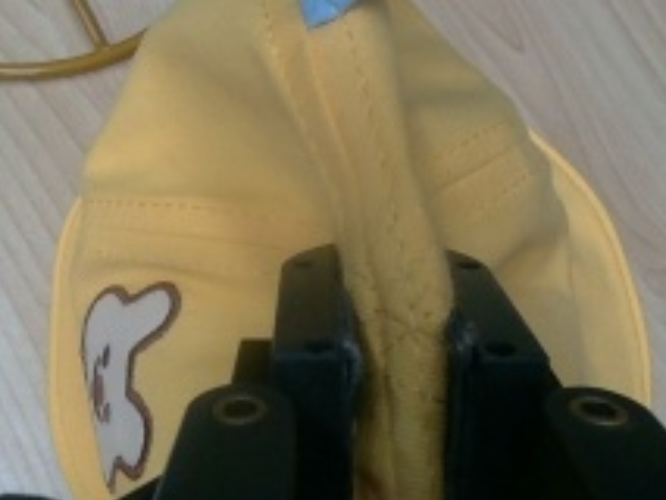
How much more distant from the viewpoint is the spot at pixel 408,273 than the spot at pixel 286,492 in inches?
1.2 inches
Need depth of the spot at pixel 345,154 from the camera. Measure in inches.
3.8 inches
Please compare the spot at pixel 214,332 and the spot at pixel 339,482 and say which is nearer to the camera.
The spot at pixel 339,482
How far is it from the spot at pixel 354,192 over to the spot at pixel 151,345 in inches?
2.4 inches
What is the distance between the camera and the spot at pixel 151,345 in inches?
5.3 inches
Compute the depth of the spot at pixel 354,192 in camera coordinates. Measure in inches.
3.7 inches
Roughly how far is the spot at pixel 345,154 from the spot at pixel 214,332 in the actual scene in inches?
1.9 inches
